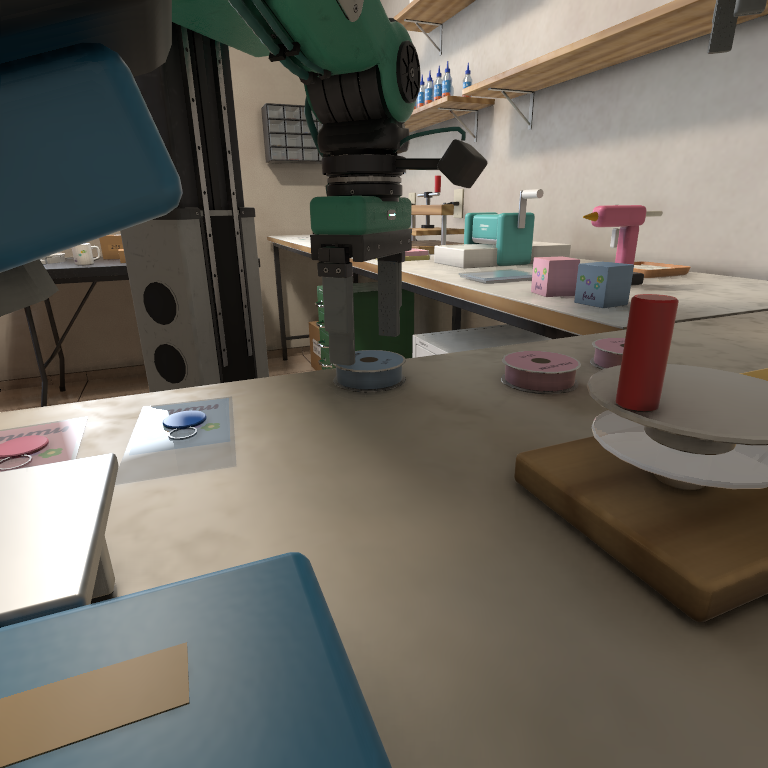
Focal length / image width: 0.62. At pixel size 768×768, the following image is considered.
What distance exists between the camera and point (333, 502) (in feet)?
0.91

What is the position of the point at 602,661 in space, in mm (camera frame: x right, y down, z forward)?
(79, 100, 178)

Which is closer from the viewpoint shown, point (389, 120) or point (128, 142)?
point (128, 142)

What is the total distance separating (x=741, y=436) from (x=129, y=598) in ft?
0.73

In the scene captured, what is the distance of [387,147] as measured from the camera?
1.241 ft

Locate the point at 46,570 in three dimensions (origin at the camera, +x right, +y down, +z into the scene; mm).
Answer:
(-95, 53, 139)

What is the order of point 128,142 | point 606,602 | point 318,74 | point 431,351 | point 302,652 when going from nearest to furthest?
point 128,142, point 302,652, point 606,602, point 318,74, point 431,351

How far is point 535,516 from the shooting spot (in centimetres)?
26.1

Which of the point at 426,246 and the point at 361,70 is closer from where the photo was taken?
the point at 361,70

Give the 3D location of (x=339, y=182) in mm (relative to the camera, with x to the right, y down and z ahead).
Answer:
(-35, -161, 392)

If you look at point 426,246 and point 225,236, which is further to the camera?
point 426,246

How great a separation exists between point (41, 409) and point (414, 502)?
0.34 metres

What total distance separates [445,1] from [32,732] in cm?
232.1

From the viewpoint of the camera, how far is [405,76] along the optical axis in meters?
0.36

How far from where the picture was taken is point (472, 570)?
22.3 centimetres

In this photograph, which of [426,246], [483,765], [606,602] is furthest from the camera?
[426,246]

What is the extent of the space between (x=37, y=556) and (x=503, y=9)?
212.7 centimetres

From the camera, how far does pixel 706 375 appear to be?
0.27m

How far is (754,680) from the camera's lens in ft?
0.56

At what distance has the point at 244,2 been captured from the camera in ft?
0.94

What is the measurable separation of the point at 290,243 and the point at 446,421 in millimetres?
2326

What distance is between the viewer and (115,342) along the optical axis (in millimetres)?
3030

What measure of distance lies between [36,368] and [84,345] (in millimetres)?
292
